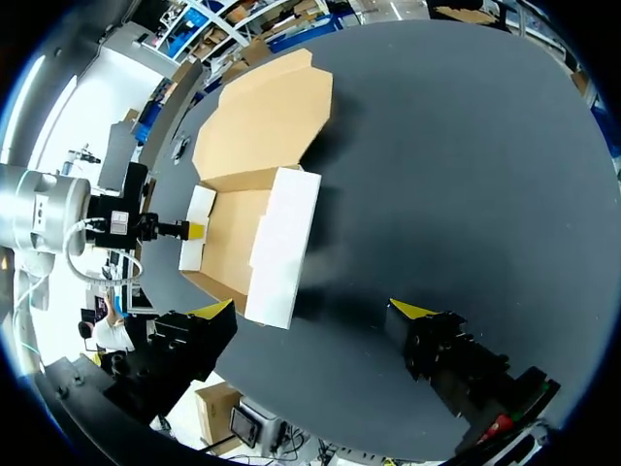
Which one is farther, camera-wise: the point at (353,62) or the point at (360,369)?
point at (353,62)
Need depth of the point at (471,297) from the camera. Give it in cm.
12.4
Not the pixel distance, the real one: how far is the point at (360,369) from the point at (430,81) (cm)?
33.2
Which is closer to where the photo was taken from, the point at (388,163) or the point at (243,366)?
point at (388,163)
Estimate how far from the lens the point at (430,81) is. Give it in cm.
17.0
Looking at this photo, what's the depth of the point at (211,224) (cm)?
30.2
distance from the point at (353,62) to the point at (211,224) (cm)?
34.9
